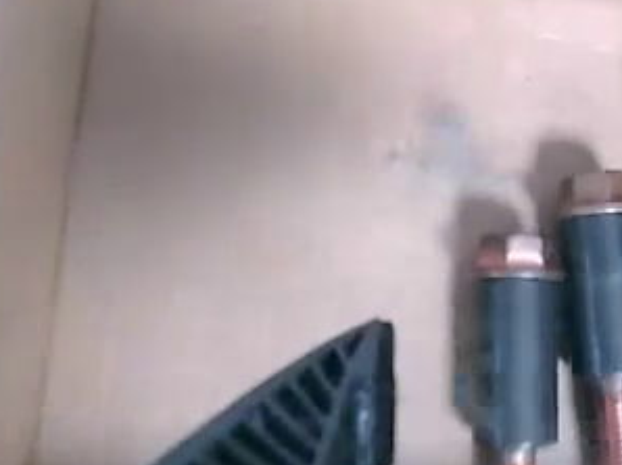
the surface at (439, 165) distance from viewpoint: 21.2 cm
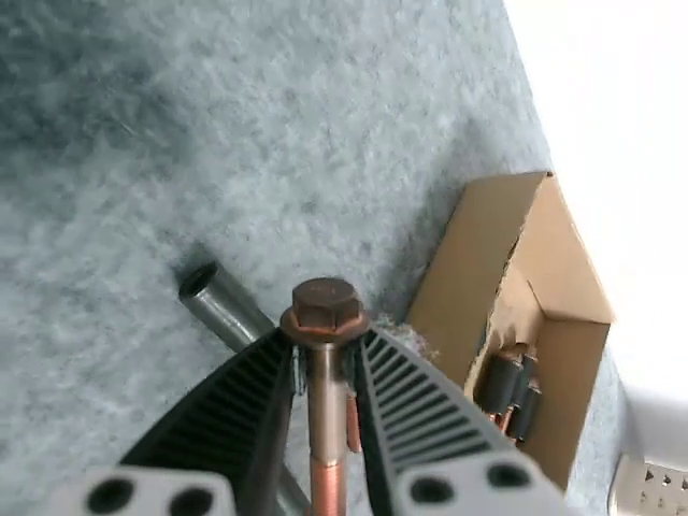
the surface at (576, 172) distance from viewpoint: 39.9 cm
